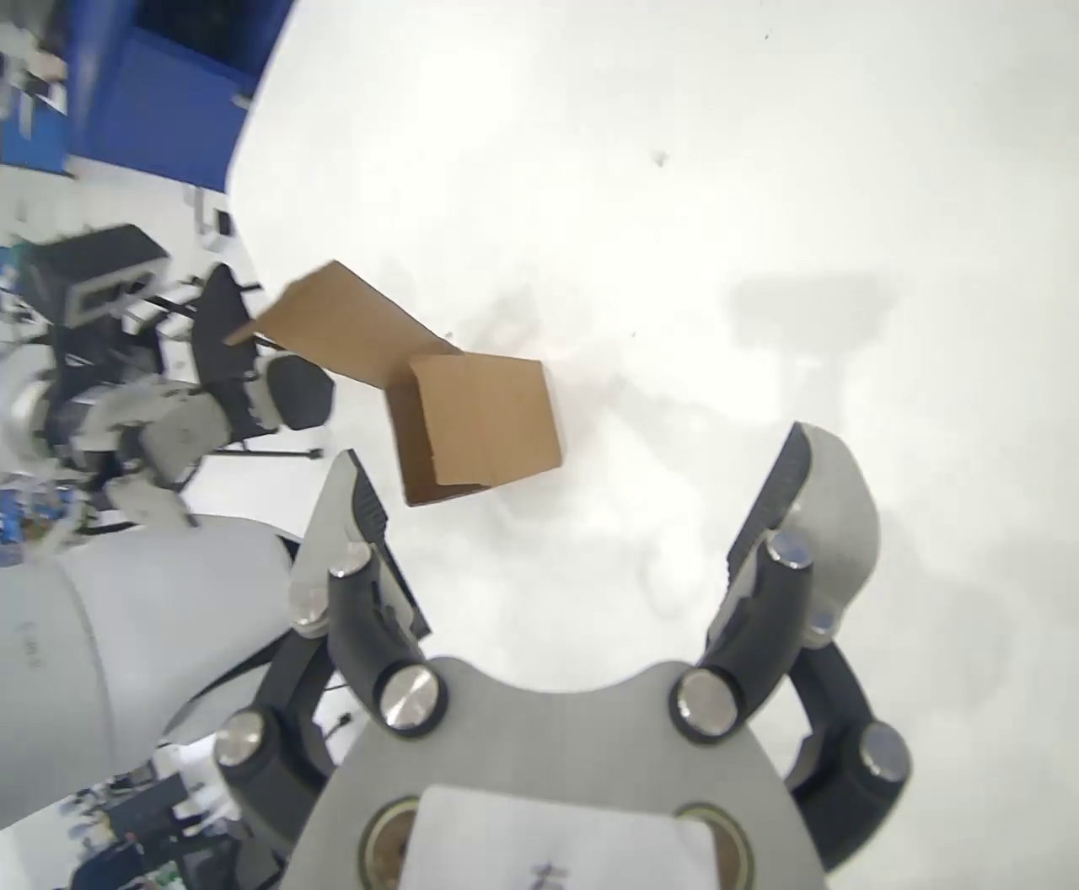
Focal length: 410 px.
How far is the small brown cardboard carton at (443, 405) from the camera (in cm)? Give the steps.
Physical span ≈ 15.5 cm
Edges: (301, 278), (524, 477)
Span in pixels = √((524 − 301)² + (477 − 278)²) = 299 px
Distance = focal length × physical span / span in pixels = 410 × 15.5 / 299 = 21.3 cm
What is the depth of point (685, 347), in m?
0.239
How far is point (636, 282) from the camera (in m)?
0.251
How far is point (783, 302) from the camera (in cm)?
21.1
